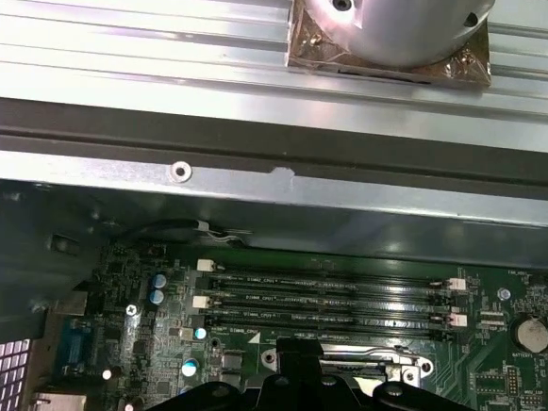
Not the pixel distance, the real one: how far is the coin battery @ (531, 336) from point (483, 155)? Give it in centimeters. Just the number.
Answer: 19.8
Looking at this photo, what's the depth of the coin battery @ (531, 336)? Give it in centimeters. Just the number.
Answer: 22.7
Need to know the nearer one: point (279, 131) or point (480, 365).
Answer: point (279, 131)
